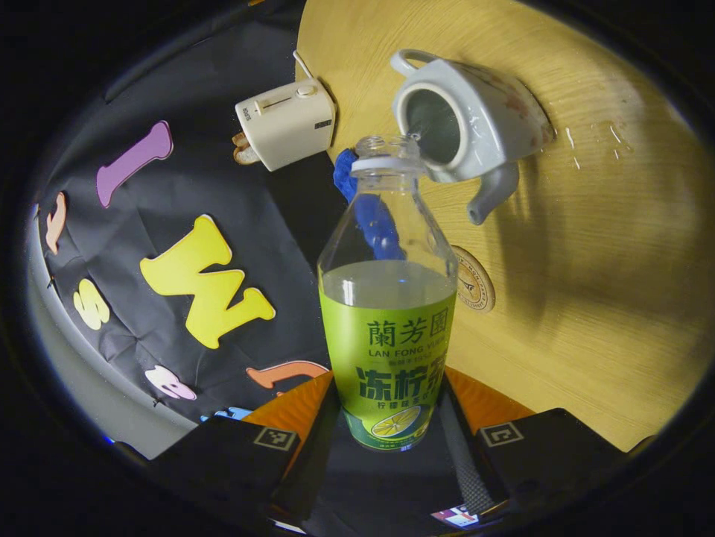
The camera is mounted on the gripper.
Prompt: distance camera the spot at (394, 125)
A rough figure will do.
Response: Its depth is about 22 cm.

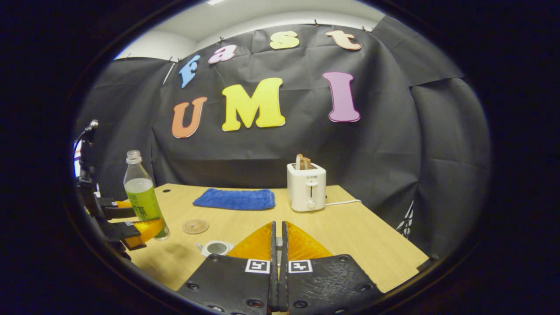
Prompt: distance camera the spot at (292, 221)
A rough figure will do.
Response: Its depth is about 41 cm.

